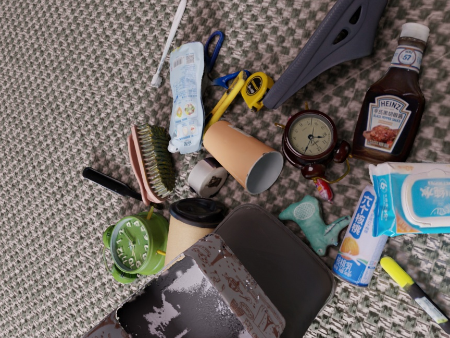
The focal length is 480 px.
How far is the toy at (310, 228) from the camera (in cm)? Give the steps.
Edge pixels: (292, 203), (337, 245)
Actual span across the view ≈ 9.0 cm
Span in pixels = √((337 − 292)² + (245 − 203)²) = 62 px
Depth = focal length × actual span ÷ span in pixels = 480 × 9.0 ÷ 62 = 69.7 cm
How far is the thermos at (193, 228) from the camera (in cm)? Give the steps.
Edge pixels: (165, 256), (226, 208)
Actual span across the view ≈ 12.9 cm
Span in pixels = √((226 − 165)² + (256 − 208)²) = 78 px
Depth = focal length × actual span ÷ span in pixels = 480 × 12.9 ÷ 78 = 79.4 cm
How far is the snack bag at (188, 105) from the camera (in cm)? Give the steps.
Edge pixels: (188, 42), (186, 153)
Actual span across the view ≈ 19.5 cm
Span in pixels = √((188 − 186)² + (153 − 42)²) = 111 px
Depth = focal length × actual span ÷ span in pixels = 480 × 19.5 ÷ 111 = 84.3 cm
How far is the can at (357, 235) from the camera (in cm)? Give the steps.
Edge pixels: (373, 187), (338, 277)
Actual span across the view ≈ 13.1 cm
Span in pixels = √((373 − 338)² + (277 − 187)²) = 97 px
Depth = focal length × actual span ÷ span in pixels = 480 × 13.1 ÷ 97 = 64.8 cm
